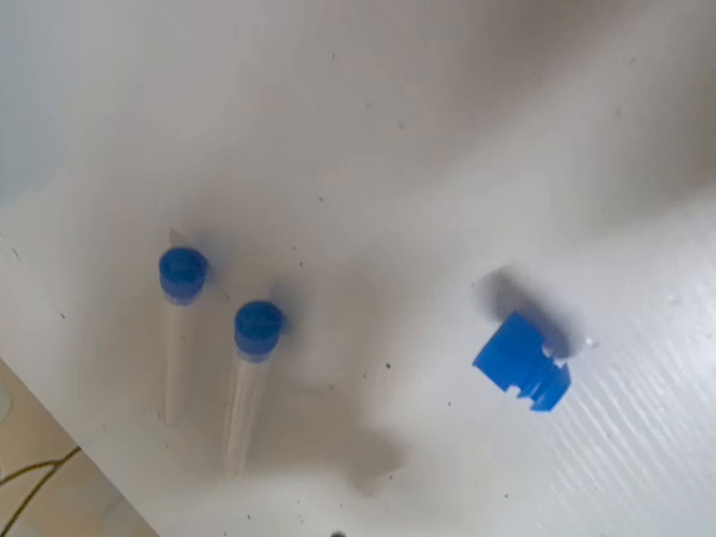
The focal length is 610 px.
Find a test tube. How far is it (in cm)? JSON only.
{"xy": [183, 268], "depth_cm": 22.1}
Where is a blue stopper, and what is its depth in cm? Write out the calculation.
Pixel: (515, 362)
Edge pixels: (493, 337), (563, 395)
Apparent span = sqrt((563 - 493)^2 + (395 - 337)^2) = 91 px
Real span: about 2.1 cm
Distance from the camera = focal length * real span / apparent span = 610 * 2.1 / 91 = 14.1 cm
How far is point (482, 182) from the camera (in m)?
0.134
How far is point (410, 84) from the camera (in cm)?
13.1
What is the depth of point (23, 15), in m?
0.208
